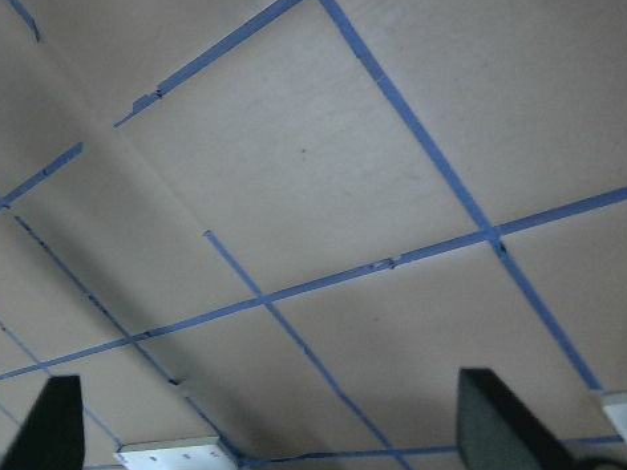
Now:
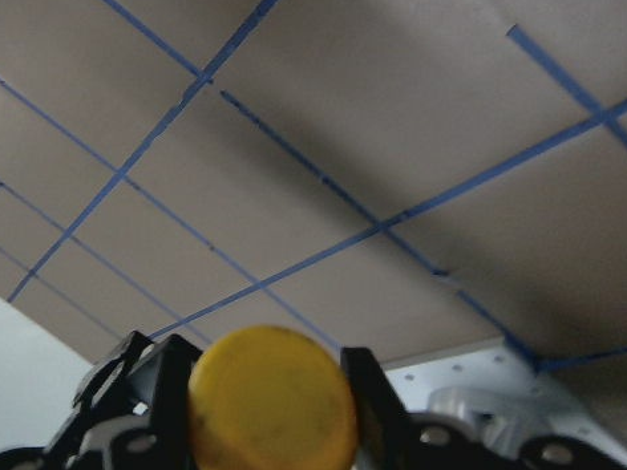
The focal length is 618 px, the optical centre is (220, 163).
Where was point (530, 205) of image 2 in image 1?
[227, 346]
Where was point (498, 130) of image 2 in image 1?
[204, 292]
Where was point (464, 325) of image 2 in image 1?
[190, 424]
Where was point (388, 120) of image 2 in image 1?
[134, 267]
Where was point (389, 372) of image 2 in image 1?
[137, 453]
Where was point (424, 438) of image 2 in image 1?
on the gripper
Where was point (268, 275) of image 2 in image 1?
[48, 359]
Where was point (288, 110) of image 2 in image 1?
[65, 242]
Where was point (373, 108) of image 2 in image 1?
[124, 256]
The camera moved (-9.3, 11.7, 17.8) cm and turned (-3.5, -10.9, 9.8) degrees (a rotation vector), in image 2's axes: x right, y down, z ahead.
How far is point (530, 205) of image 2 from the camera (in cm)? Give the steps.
In image 1: (227, 346)
Lens distortion: small
With the camera's turn undone = (227, 346) rotated by (3.5, 10.9, -9.8) degrees = (373, 296)
Parallax in x = 373 - 530 = -157 px
Pixels from centre = 373 - 220 = 153 px
Depth = (focal length * move right - pixels from centre * move ahead) / parallax = (618 * (-9.3) - 153 * 17.8) / (-157) = (-5747.4 - 2723.4) / (-157) = -8470.8 / (-157) = 54.0 cm
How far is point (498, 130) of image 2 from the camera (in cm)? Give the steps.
In image 1: (204, 292)
Lens distortion: small
With the camera's turn undone = (204, 292) rotated by (3.5, 10.9, -9.8) degrees = (341, 246)
Parallax in x = 341 - 498 = -157 px
Pixels from centre = 341 - 220 = 121 px
Depth = (focal length * move right - pixels from centre * move ahead) / parallax = (618 * (-9.3) - 121 * 17.8) / (-157) = (-5747.4 - 2153.8) / (-157) = -7901.2 / (-157) = 50.3 cm
